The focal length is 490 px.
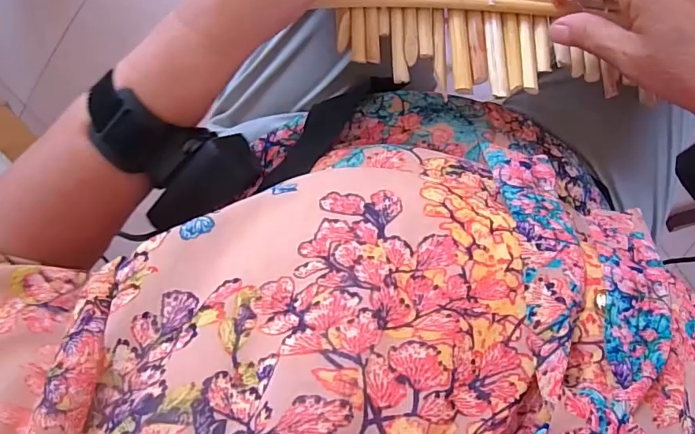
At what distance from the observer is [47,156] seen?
0.728ft

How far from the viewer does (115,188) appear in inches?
9.19

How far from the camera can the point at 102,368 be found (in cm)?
14.5

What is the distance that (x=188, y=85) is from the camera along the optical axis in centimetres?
21.8

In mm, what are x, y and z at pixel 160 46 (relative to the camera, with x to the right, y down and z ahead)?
(-92, -83, 215)

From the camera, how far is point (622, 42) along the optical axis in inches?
7.77

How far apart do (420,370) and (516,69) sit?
0.624ft

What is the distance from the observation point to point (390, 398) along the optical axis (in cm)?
13.3

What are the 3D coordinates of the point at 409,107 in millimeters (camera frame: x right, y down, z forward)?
(40, -71, 306)

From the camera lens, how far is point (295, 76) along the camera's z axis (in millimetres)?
337

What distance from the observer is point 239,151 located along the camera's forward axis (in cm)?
24.8

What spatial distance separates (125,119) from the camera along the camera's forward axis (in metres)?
0.219

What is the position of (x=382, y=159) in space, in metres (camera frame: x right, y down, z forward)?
(0.018, -0.029, 0.246)
